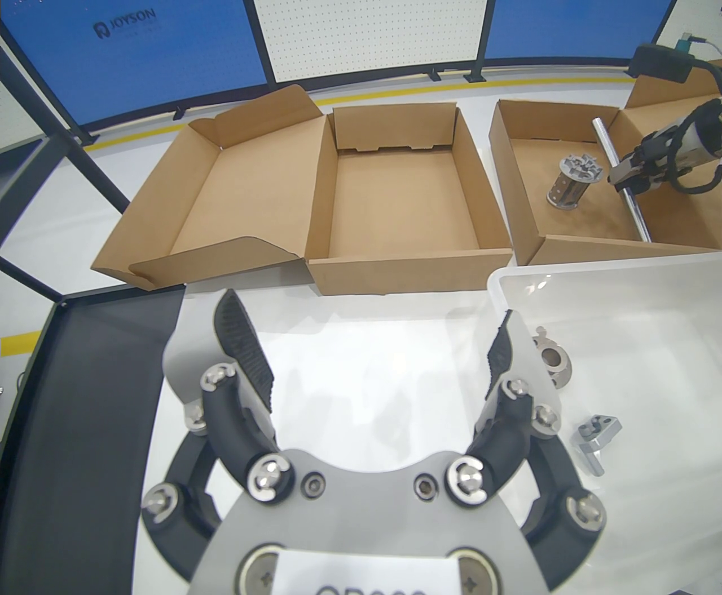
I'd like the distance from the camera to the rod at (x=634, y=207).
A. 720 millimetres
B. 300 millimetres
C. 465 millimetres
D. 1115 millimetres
B
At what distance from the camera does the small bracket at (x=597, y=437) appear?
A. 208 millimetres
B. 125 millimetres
A
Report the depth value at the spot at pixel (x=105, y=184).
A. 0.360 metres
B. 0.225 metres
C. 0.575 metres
A
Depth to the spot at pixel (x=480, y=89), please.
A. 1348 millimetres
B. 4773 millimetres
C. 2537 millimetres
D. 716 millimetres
A
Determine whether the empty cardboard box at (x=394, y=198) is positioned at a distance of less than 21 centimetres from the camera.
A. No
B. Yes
A
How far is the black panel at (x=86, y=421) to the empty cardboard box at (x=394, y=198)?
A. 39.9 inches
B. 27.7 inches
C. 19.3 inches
C
